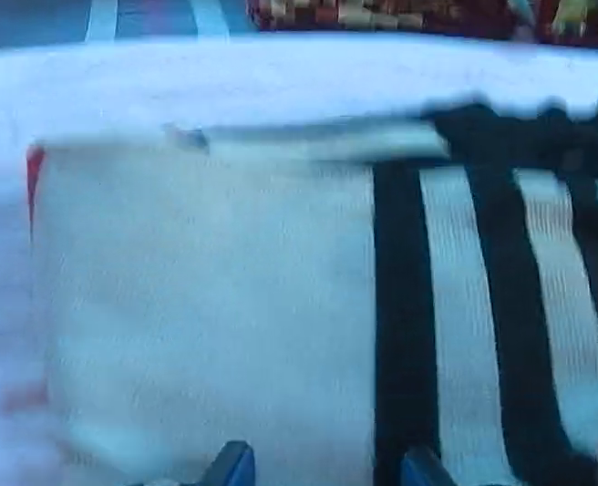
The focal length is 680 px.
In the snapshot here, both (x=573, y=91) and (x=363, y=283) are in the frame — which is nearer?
(x=363, y=283)

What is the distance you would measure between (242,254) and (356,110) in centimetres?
14.6

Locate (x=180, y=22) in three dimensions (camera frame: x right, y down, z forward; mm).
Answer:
(-223, -417, 1220)

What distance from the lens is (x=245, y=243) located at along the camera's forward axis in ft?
0.718

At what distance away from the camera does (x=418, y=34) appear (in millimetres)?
1200

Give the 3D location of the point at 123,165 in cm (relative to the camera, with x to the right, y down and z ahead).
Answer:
(-6.1, -2.7, 23.1)

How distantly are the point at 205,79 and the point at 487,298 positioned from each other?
21.4 centimetres

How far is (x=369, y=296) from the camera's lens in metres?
0.208

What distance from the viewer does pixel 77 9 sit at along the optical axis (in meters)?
1.282

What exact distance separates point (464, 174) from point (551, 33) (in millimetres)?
1158

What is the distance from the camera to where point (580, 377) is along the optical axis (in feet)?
0.607

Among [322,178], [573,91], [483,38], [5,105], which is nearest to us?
[322,178]

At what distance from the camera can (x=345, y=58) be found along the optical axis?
39.4cm

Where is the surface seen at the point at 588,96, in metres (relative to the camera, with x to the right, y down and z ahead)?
(0.177, -0.094, 0.386)

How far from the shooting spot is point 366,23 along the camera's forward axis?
1.181 m

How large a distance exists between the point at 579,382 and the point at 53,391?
0.150m

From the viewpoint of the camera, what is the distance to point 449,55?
0.418 meters

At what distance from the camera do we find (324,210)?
236 mm

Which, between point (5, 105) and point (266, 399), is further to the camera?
point (5, 105)

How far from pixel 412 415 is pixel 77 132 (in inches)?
8.28

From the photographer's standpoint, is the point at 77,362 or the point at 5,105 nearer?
the point at 77,362

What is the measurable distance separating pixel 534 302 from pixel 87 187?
15.3 cm

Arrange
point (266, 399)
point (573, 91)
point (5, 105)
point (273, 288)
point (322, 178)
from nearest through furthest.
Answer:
point (266, 399) → point (273, 288) → point (322, 178) → point (5, 105) → point (573, 91)
